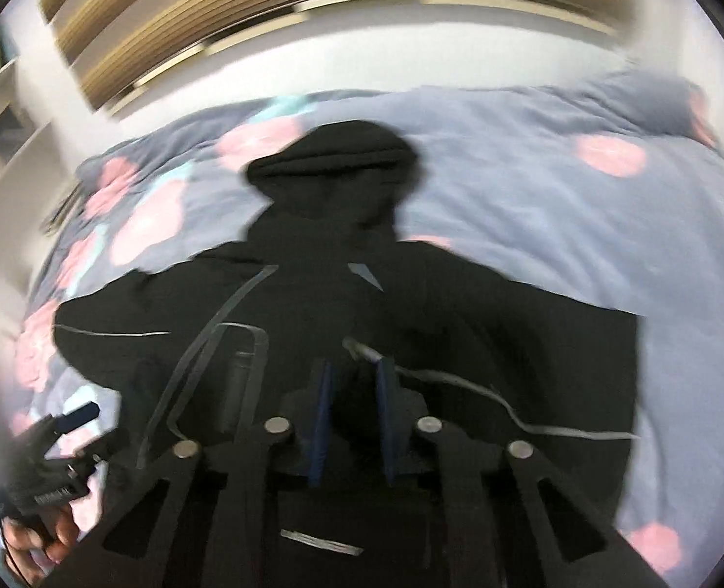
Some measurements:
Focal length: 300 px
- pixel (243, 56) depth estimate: 0.490 metres
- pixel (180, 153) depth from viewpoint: 0.666 metres
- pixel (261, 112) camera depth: 0.637 metres
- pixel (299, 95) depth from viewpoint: 0.600 metres
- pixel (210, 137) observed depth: 0.653 metres
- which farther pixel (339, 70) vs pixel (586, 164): pixel (339, 70)
